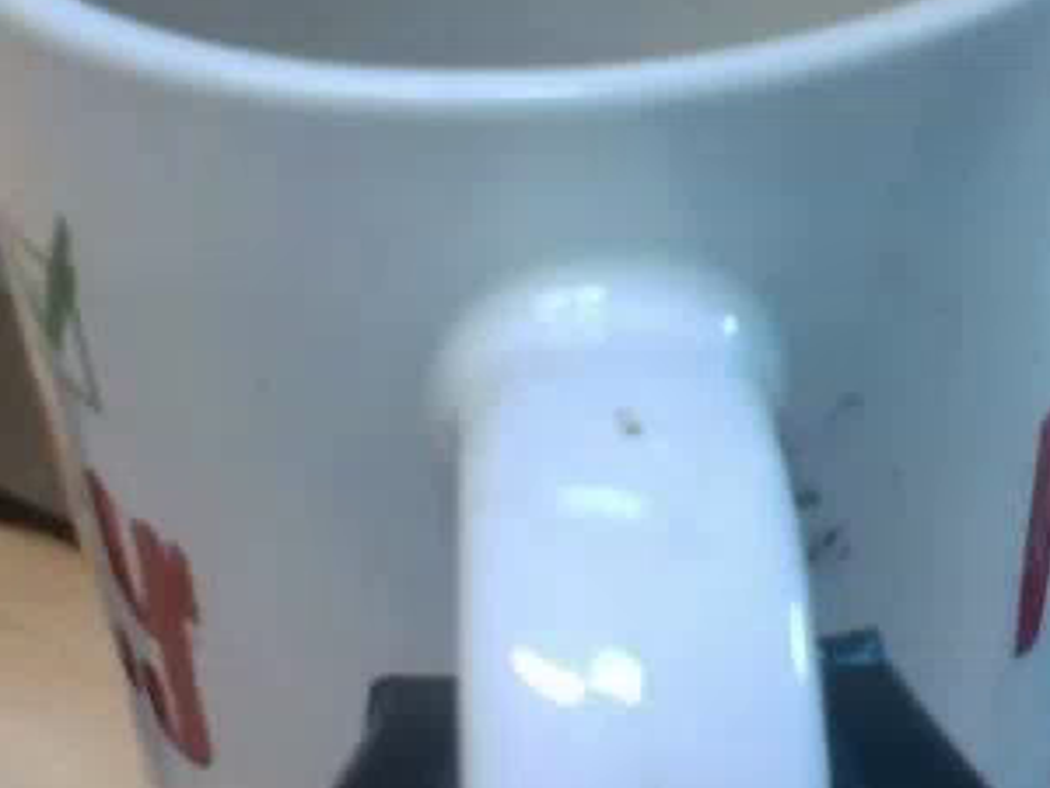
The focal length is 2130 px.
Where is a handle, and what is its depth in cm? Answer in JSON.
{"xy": [642, 730], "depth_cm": 9.1}
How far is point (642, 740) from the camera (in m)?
0.091
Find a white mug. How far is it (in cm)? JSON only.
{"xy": [558, 22], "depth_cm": 19.2}
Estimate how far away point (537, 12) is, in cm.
19.1
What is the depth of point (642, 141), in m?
0.116
